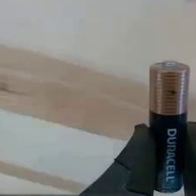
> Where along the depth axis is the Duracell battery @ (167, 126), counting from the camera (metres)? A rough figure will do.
0.09 m
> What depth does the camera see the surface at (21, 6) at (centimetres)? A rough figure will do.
16 cm
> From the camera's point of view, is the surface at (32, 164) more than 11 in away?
No
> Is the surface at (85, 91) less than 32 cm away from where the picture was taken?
Yes
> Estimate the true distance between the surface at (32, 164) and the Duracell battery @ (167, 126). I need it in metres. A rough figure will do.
0.12 m
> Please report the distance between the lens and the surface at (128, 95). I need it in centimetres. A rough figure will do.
17 cm
